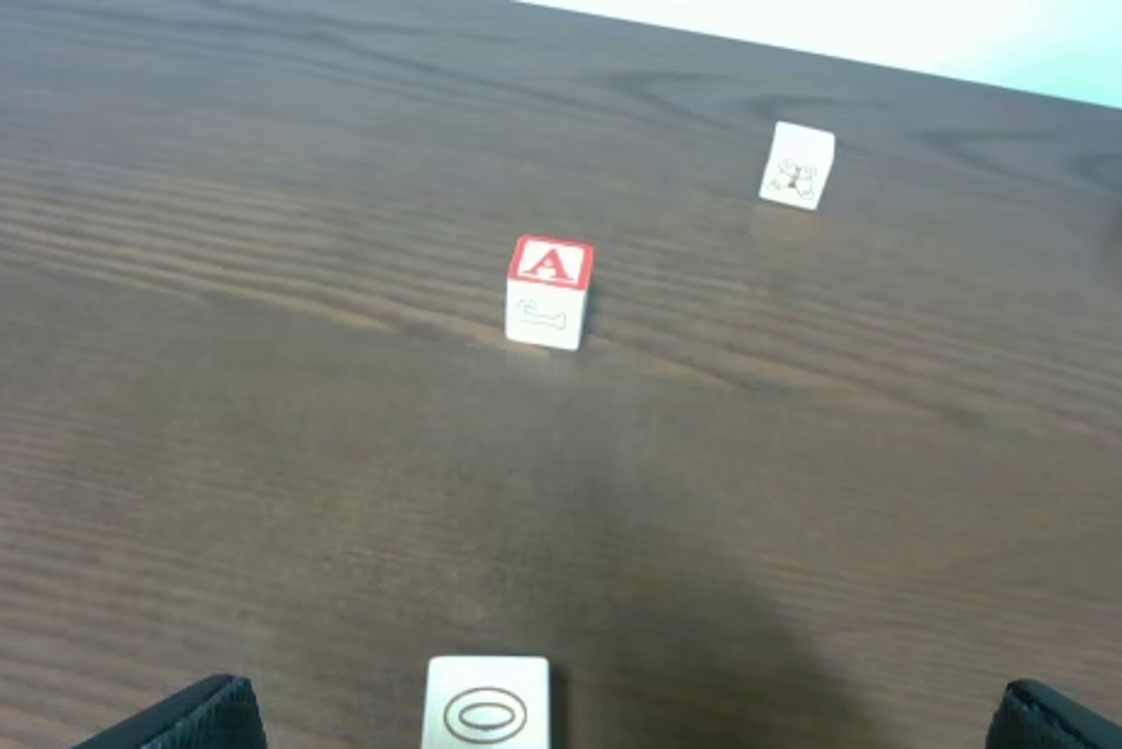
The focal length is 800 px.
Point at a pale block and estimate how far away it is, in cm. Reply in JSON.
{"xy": [798, 162], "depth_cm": 39.4}
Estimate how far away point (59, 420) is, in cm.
26.3
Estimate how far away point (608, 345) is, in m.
0.322
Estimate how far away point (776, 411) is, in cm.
31.0
